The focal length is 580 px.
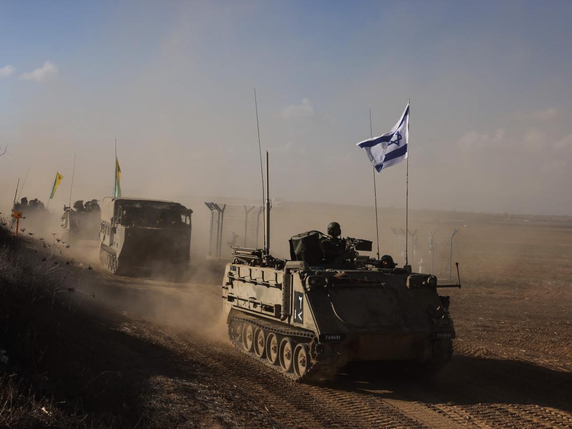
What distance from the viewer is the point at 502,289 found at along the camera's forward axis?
22.4m

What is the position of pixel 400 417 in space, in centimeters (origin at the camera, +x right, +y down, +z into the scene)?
(153, 273, 781)

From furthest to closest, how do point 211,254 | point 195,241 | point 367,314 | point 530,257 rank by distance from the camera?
point 195,241, point 530,257, point 211,254, point 367,314

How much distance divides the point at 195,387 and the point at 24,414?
3340 mm

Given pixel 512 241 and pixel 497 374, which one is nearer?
pixel 497 374

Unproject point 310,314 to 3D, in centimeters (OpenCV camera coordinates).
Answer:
(38, 158, 923)

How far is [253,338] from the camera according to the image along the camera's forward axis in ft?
37.4

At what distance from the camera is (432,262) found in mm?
22656

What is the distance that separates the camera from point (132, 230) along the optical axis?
2147 centimetres

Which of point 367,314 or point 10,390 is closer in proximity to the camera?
point 10,390

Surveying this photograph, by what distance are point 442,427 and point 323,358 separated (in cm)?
202

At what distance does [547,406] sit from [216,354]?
18.9 feet

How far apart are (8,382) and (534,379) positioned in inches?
327

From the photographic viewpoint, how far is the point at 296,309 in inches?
384

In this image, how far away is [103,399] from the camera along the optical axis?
658 cm

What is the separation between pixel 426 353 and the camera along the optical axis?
9.58 meters

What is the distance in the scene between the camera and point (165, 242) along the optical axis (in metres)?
22.1

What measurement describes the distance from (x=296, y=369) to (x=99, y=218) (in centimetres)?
2488

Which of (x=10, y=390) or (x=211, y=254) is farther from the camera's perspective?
(x=211, y=254)

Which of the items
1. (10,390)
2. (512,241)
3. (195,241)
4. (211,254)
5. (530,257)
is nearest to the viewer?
(10,390)

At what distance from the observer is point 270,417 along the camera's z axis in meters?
7.43

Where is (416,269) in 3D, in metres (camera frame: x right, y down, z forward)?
(6.14, 2.57, 27.34)

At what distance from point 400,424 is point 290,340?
2.72 m
